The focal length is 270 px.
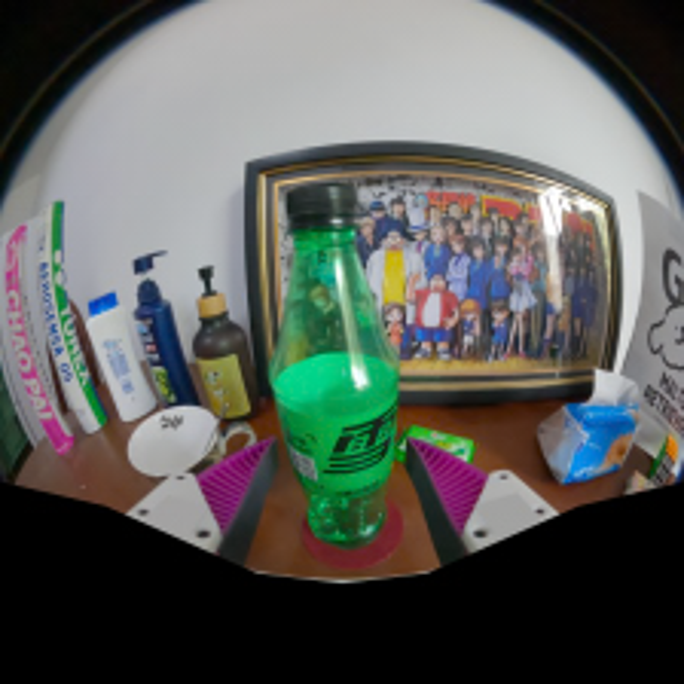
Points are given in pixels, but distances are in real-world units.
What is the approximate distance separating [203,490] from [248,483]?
21 mm

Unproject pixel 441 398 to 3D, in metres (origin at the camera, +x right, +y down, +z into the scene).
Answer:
(0.133, 0.077, 0.337)

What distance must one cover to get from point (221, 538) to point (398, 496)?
210 mm

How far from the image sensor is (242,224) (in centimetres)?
39.6

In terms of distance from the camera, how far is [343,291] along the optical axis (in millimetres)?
107

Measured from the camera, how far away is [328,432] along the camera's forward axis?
0.362 ft

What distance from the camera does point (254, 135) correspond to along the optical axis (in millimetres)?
332

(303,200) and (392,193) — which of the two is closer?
(303,200)

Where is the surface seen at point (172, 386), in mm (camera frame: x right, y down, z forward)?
(-242, 64, 321)

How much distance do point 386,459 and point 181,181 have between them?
21.87 inches

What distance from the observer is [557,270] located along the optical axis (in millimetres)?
277

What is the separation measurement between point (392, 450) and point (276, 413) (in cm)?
25.8

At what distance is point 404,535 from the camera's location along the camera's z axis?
182 mm

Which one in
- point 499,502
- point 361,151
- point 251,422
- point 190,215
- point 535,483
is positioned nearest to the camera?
point 499,502

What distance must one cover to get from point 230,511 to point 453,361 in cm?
32.3

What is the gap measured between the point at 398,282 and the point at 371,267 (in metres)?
0.040

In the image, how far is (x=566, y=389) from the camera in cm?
29.6

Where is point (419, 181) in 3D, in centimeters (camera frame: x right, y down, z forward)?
(10.2, -21.1, 29.7)

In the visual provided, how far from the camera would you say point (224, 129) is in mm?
328

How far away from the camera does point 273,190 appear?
1.039ft

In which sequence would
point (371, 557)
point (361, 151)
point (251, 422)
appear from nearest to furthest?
point (371, 557), point (361, 151), point (251, 422)

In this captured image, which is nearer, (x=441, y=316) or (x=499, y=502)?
(x=499, y=502)
